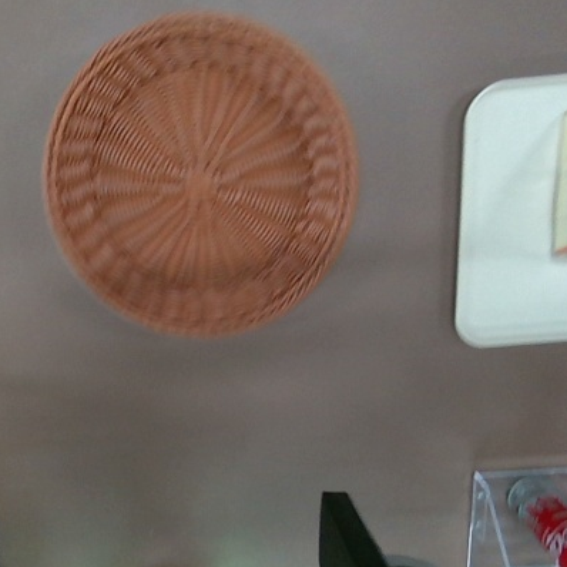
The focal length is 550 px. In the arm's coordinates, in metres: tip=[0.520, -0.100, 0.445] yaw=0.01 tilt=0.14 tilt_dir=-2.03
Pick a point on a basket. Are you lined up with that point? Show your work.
Basket: at (200, 175)
Where the gripper would land: (214, 254)
Offset right in the image ≈ -0.015 m
Offset up in the image ≈ 0.080 m
Image right, in the arm's axes = (cos(yaw), sin(yaw)) = (cos(0.01), sin(0.01)) = (1.000, 0.010)
Image up, in the arm's axes = (-sin(yaw), cos(yaw)) = (-0.010, 1.000)
Move = offset right · image right + offset up · image up = -0.015 · (1.000, 0.010) + 0.080 · (-0.010, 1.000) = (-0.016, 0.080) m
Goal = tip + move = (0.520, -0.100) + (-0.016, 0.080) = (0.504, -0.020) m
Distance to move = √((-0.016)² + 0.080²) = 0.082 m
Lined up (within 0.02 m)? 0.082 ≥ 0.02, so no
